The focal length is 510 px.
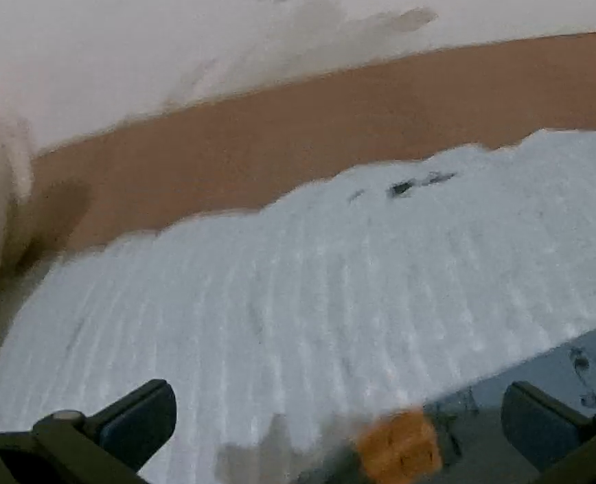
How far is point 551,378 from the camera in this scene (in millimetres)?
248

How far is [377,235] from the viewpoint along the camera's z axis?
16.22 inches

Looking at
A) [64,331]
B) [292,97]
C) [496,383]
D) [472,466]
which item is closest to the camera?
[472,466]

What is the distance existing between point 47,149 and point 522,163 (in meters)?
1.247

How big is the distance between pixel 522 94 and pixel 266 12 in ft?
2.124

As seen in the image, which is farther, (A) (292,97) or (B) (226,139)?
(A) (292,97)

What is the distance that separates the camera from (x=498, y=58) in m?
0.981

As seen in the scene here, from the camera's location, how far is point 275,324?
1.159 feet

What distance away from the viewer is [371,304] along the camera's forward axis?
34.7cm

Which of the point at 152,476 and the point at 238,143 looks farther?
the point at 238,143

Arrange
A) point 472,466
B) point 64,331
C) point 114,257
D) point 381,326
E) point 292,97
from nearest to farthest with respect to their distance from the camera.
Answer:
1. point 472,466
2. point 381,326
3. point 64,331
4. point 114,257
5. point 292,97

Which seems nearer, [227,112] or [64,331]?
[64,331]

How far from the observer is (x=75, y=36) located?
1.146 metres

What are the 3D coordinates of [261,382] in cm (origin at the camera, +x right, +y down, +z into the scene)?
(-2.4, 8.8, 31.3)

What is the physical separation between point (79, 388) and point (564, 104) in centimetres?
75.9

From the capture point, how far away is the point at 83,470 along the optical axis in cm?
7.5

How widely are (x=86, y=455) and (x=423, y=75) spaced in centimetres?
101.6

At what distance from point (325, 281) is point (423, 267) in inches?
2.89

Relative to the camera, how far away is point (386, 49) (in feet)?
3.854

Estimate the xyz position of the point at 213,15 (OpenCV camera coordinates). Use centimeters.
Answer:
(-21.0, -54.4, 113.5)

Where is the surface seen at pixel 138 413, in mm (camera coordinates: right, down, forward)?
(-40, 42, 118)

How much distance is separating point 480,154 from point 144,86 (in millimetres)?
967

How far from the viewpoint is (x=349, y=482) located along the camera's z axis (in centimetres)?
22.7
